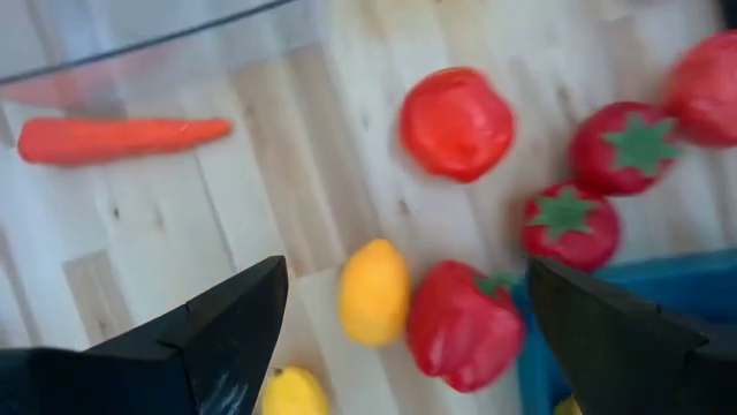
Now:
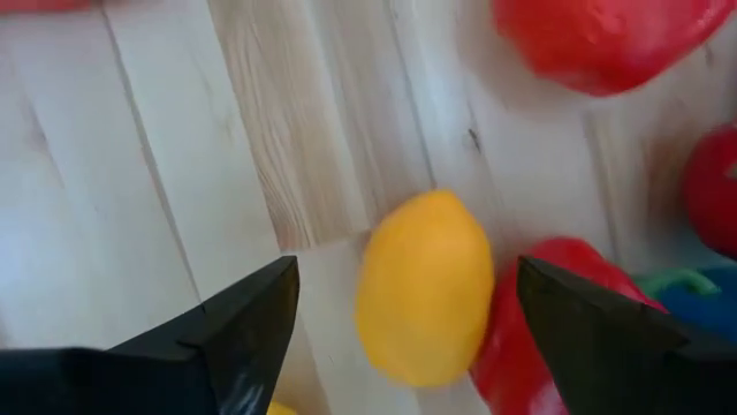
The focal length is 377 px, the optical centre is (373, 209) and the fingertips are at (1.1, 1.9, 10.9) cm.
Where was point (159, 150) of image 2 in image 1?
[224, 223]
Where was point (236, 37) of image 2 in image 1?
[266, 159]
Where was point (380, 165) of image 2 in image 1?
[349, 225]
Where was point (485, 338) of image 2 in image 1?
[408, 318]
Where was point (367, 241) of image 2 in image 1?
[342, 270]
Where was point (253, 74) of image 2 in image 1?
[276, 178]
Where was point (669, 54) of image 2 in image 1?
[486, 165]
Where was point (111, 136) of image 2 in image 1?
[198, 217]
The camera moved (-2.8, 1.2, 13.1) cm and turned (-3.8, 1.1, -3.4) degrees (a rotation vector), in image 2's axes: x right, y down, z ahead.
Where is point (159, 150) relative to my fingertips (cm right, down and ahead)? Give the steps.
Match in image 1: (224, 223)
Lens distortion: small
Without the rotation = (224, 223) rotated by (3.8, -1.1, 3.4) degrees = (216, 189)
Disparity in x = 216 - 159 = 57 px
Pixels from centre = 216 - 373 = -157 px
Depth = (focal length × move right - pixels from centre × move ahead) / disparity = (377 × (-2.8) - (-157) × 13.1) / 57 = (-1055.6 - (-2056.7)) / 57 = 1001.1 / 57 = 17.6 cm
Right of the camera = (x - centre x) × depth / focal length = (159 - 373) × 17.6 / 377 = -10.0 cm
Down from the camera = (y - centre y) × depth / focal length = (150 - 209) × 17.6 / 377 = -2.8 cm
From the fingertips = (right, down, depth) - fingertips = (-10.0, -2.8, 17.6) - (1.1, 1.9, 10.9) = (-11.1, -4.7, 6.7) cm
Would the fingertips close on that exact spot? no
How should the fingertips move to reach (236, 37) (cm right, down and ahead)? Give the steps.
Match in image 1: (266, 159)
Lens distortion: small
Without the rotation = (266, 159) rotated by (3.8, -1.1, 3.4) degrees = (261, 126)
Disparity in y = 126 - 37 = 89 px
Pixels from centre = 126 - 209 = -83 px
Depth = (focal length × move down - pixels from centre × move ahead) / disparity = (377 × 1.2 - (-83) × 13.1) / 89 = (452.4 - (-1087.3)) / 89 = 1539.7 / 89 = 17.3 cm
Right of the camera = (x - centre x) × depth / focal length = (236 - 373) × 17.3 / 377 = -6.3 cm
Down from the camera = (y - centre y) × depth / focal length = (37 - 209) × 17.3 / 377 = -7.9 cm
From the fingertips = (right, down, depth) - fingertips = (-6.3, -7.9, 17.3) - (1.1, 1.9, 10.9) = (-7.4, -9.8, 6.4) cm
Would the fingertips close on that exact spot? no
